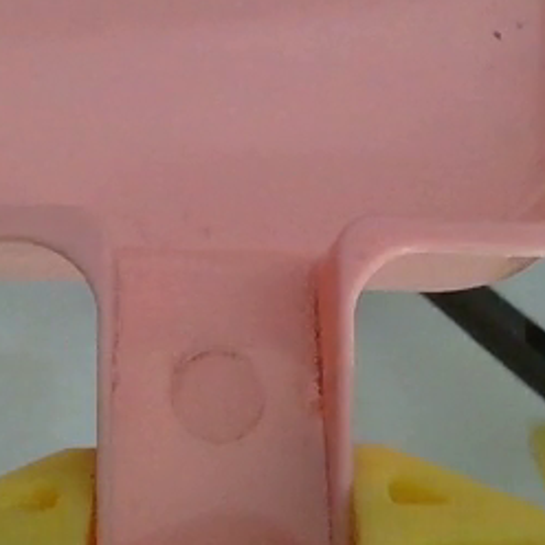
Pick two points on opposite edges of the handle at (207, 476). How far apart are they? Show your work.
Actual size: about 2.2 cm
Opposite edges: (97, 476), (332, 476)
Size in pixels = 332 - 97 = 235 px
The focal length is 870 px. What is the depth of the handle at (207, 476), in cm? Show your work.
Distance = focal length * actual size / size in pixels = 870 * 2.2 / 235 = 8.1 cm
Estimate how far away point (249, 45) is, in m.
0.138
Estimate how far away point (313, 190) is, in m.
0.132
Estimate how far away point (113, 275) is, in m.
0.086
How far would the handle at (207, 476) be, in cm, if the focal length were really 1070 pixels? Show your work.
Distance = focal length * actual size / size in pixels = 1070 * 2.2 / 235 = 10.0 cm
